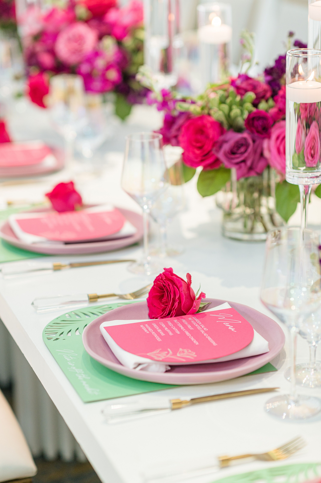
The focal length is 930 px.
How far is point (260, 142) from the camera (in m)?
1.68
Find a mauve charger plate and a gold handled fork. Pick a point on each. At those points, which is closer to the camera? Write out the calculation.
Mauve charger plate: at (185, 371), depth: about 122.5 cm
Gold handled fork: at (269, 454), depth: about 109.0 cm
Comparison: 109.0 < 122.5
Closer to the camera: gold handled fork
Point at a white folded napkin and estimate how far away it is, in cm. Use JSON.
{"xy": [163, 367], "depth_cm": 121.5}
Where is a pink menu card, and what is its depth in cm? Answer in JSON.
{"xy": [185, 337], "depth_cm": 126.6}
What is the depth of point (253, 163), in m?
1.70
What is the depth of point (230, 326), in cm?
129.6
